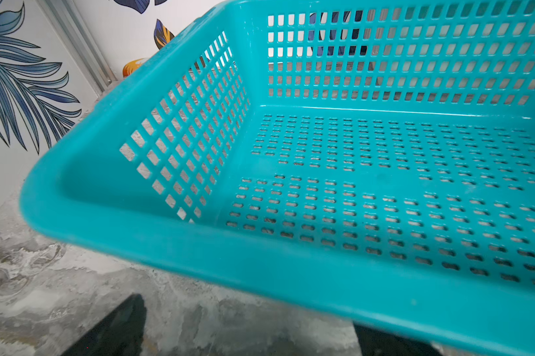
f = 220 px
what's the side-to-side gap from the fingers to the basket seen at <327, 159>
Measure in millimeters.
right by 72mm
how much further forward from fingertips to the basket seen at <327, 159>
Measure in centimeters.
13.4cm
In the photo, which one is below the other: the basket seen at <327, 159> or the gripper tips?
the gripper tips
